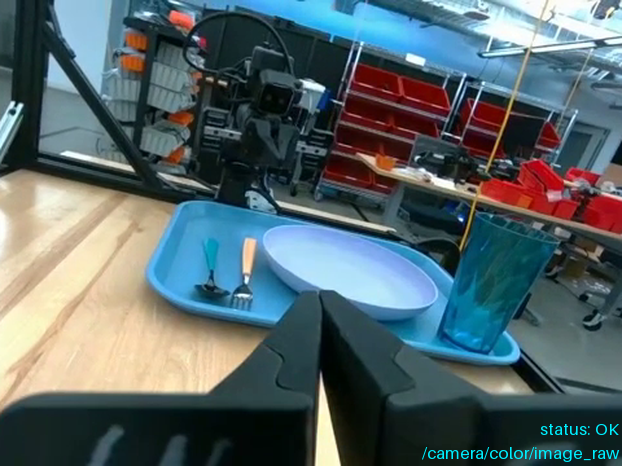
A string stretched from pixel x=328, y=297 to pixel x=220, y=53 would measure 147.8 in.
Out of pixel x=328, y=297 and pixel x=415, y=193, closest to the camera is pixel x=328, y=297.
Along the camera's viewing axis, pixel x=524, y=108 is 187.3 in out.
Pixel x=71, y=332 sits 13.0 in from the camera.
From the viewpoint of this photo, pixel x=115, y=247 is 19.3 in away.
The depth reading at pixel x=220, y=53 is 135.5 in.
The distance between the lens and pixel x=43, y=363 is 11.5 in.
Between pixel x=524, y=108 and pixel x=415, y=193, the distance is 91.2 in.
